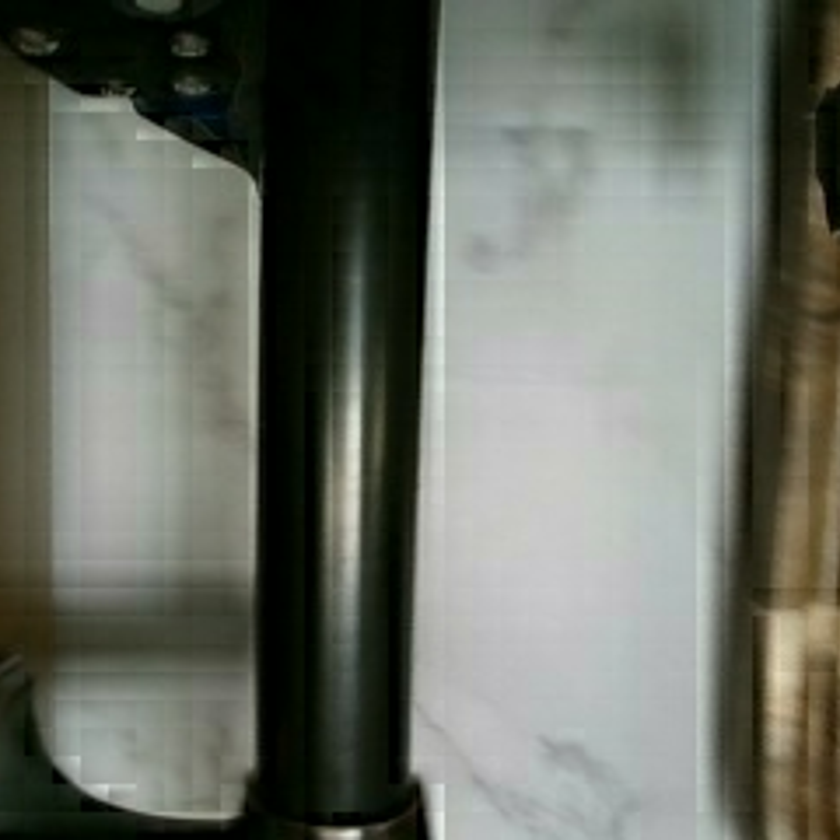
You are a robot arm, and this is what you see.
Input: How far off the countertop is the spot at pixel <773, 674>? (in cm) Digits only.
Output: 1.5
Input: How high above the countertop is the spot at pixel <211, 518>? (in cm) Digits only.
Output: 0.0
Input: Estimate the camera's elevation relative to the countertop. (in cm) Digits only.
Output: 21.4
